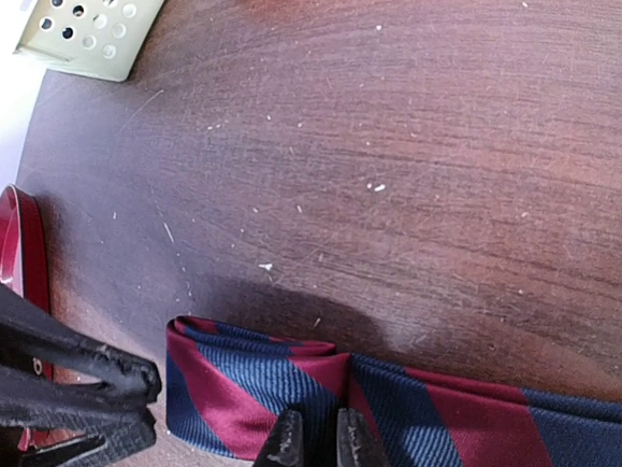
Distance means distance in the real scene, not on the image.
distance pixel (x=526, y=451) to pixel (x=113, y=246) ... 21.3 cm
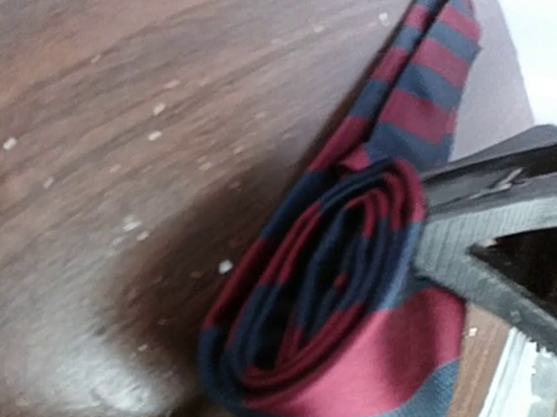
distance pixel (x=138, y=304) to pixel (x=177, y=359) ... 1.6 cm
